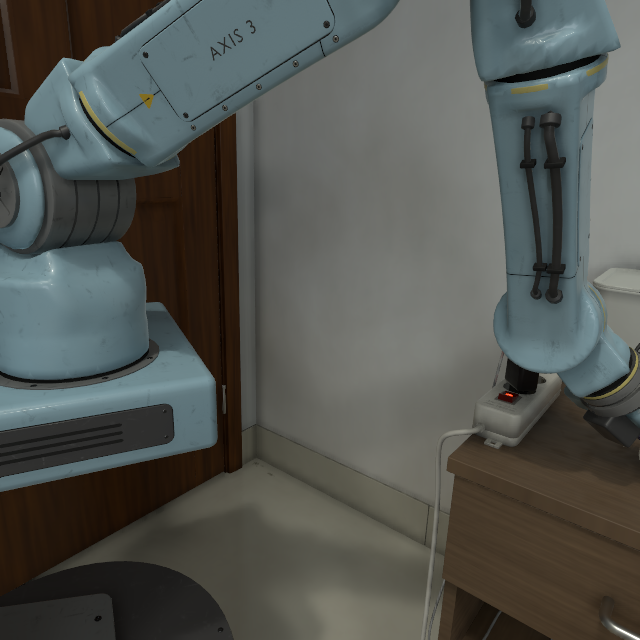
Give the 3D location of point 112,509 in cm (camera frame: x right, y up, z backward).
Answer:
(-51.2, -46.7, -121.8)

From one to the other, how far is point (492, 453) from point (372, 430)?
0.740 m

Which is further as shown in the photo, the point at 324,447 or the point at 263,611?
the point at 324,447

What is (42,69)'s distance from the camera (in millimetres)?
908

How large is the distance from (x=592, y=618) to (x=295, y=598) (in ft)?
2.436

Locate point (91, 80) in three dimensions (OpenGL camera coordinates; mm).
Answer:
(-168, 176, -362)

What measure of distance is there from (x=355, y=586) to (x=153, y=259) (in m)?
0.882

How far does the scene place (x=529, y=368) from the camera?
43.5 cm

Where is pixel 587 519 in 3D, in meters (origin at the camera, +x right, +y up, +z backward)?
(0.248, -0.185, -0.459)

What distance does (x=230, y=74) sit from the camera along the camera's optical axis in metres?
0.342

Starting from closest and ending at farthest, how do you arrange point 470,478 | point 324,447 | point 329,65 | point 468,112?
point 470,478, point 468,112, point 329,65, point 324,447

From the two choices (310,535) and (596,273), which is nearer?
(596,273)

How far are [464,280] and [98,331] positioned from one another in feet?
2.529

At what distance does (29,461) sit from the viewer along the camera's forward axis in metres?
0.428

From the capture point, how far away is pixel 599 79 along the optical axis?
0.304m

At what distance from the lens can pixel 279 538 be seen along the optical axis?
1247 millimetres

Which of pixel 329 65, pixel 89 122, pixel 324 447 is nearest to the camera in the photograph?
pixel 89 122

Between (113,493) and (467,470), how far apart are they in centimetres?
98.8

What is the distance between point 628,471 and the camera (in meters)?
0.523

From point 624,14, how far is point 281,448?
4.207ft

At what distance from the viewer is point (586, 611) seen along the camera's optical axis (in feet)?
1.583

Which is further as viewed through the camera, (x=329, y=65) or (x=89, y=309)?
(x=329, y=65)

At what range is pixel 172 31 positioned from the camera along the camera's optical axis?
33.2 cm
